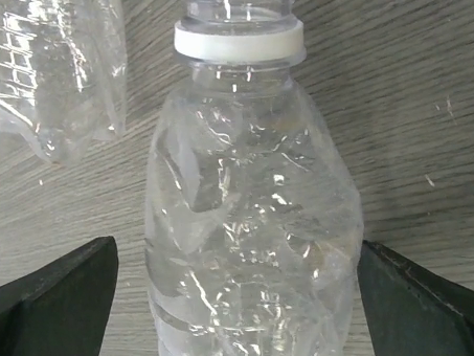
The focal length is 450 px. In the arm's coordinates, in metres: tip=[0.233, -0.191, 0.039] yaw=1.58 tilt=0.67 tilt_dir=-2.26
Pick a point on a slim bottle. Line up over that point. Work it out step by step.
Slim bottle: pixel (254, 223)
Where the gripper would land: (234, 251)
Offset right in the picture ≈ 0.020 m
Offset up in the picture ≈ 0.027 m
Picture right, in the arm's axes = (cos(yaw), sin(yaw)) = (cos(1.58), sin(1.58)) = (-0.009, 1.000)
Picture up, in the arm's axes = (-sin(yaw), cos(yaw)) = (-1.000, -0.009)
Move = offset right × picture right + offset up × picture up = 0.020 × (-0.009, 1.000) + 0.027 × (-1.000, -0.009) = (-0.027, 0.020) m
New position = tip + move = (0.233, -0.191) + (-0.027, 0.020) = (0.206, -0.171) m
Distance to move = √((-0.027)² + 0.020²) = 0.034 m
Already lined up (within 0.02 m)? 0.034 ≥ 0.02, so no
